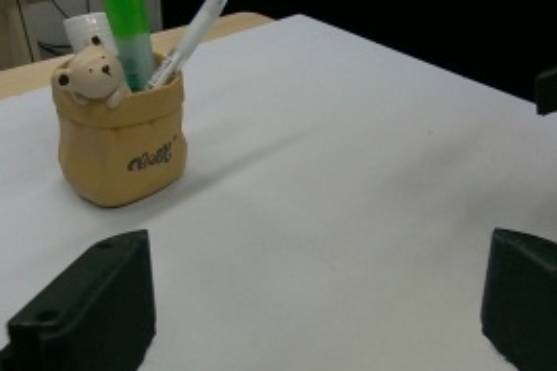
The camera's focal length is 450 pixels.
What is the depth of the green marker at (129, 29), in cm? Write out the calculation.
Actual size ≈ 2.3 cm
Opposite edges: (112, 33), (149, 26)
Size in the image = sqrt((149 - 112)^2 + (33 - 26)^2) = 38 px
Distance = focal length * actual size / size in the image = 450 * 2.3 / 38 = 27.2 cm
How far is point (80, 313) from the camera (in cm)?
6.8
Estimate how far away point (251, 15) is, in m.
0.683
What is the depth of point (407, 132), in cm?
42.2
